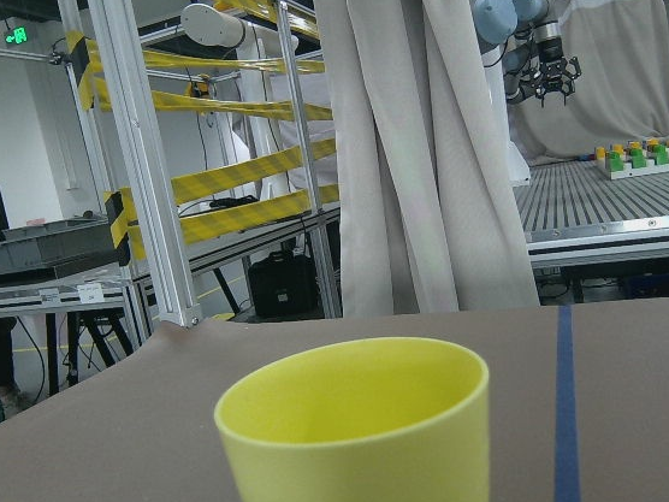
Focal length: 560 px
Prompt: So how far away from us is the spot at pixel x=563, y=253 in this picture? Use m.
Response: 1.01 m

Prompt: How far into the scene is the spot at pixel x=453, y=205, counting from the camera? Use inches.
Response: 39 in

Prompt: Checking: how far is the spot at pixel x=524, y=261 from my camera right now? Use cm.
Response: 98 cm

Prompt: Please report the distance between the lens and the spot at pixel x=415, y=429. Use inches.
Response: 5 in

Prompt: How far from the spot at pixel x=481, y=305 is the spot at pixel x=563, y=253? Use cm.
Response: 18 cm

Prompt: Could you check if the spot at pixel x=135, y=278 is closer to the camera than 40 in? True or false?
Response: false

